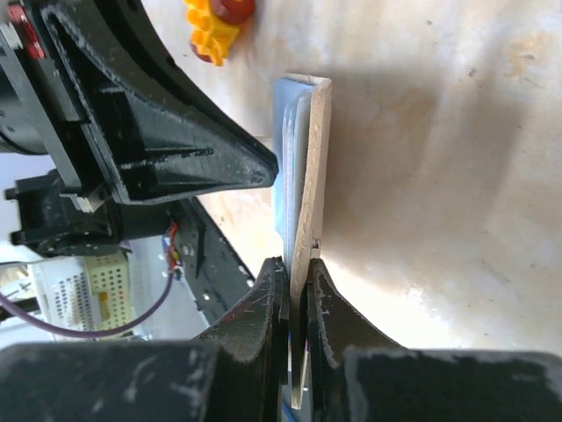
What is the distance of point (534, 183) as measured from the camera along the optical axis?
11.8cm

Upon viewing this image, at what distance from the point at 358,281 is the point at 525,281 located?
90 mm

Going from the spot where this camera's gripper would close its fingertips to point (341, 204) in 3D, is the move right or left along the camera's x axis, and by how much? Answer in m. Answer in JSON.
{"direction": "right", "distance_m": 0.026}

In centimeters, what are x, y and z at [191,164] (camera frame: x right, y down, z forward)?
(-4.7, -2.5, 20.6)

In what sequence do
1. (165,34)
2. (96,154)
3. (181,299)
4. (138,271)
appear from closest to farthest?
(96,154)
(165,34)
(181,299)
(138,271)

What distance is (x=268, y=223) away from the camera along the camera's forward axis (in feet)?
0.928

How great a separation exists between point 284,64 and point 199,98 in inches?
2.34

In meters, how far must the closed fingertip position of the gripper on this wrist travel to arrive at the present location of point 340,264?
0.072

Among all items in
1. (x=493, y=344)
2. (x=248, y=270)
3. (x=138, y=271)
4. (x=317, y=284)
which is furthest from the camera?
(x=138, y=271)

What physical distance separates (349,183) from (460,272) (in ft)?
0.242

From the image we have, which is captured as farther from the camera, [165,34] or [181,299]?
[181,299]

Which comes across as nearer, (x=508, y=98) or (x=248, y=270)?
(x=508, y=98)

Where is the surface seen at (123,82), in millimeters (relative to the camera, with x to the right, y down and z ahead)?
(-70, -57, 175)

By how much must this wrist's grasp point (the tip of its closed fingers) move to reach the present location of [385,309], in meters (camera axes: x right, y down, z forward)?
(0.046, 0.028, 0.038)

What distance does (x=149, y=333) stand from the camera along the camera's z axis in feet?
2.463

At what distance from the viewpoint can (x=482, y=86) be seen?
0.422 feet

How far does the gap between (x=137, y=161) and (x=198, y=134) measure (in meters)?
0.036

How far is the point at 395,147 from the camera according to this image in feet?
0.548

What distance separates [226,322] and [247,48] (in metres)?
0.232

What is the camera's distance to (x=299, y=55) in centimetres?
21.9

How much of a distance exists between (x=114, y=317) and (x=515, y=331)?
2.925 ft

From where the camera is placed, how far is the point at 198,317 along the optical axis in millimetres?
455

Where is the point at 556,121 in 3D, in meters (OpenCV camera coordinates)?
(0.085, -0.028, 0.110)

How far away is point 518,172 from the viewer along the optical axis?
0.122 m

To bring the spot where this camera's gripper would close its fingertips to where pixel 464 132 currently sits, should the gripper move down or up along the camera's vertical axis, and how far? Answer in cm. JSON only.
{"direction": "up", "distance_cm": 5.1}

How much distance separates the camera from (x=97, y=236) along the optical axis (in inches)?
16.00
